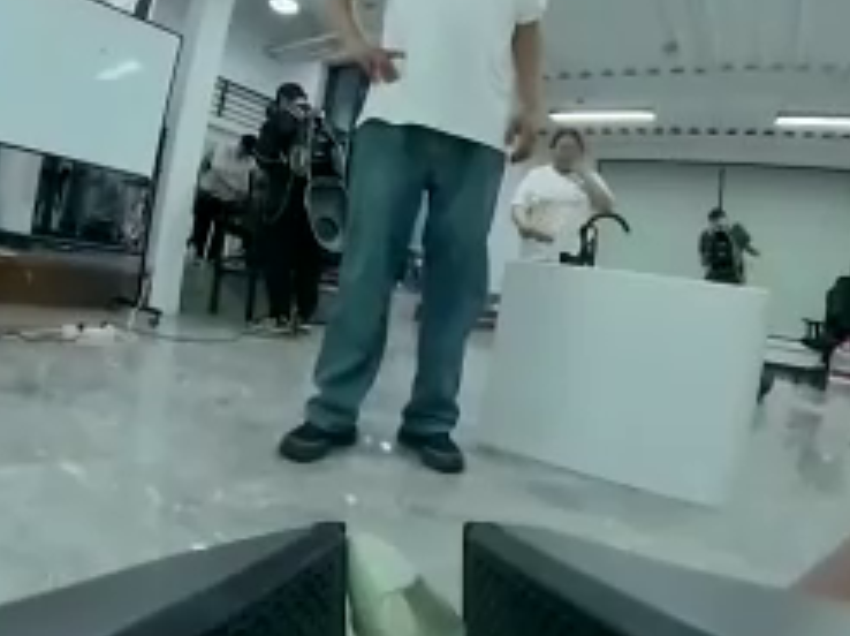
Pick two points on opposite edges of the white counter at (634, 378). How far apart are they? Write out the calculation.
True size ≈ 70.9 cm
Edges: (493, 350), (754, 402)
Apparent size = sqrt((754 - 493)^2 + (402 - 350)^2) = 266 px
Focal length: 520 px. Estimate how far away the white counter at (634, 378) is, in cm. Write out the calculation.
Depth = focal length * true size / apparent size = 520 * 70.9 / 266 = 138.6 cm
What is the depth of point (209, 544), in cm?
74.6
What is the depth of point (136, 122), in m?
2.631
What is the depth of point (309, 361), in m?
2.374
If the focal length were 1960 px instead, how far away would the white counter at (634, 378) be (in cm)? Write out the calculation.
Depth = focal length * true size / apparent size = 1960 * 70.9 / 266 = 522.4 cm
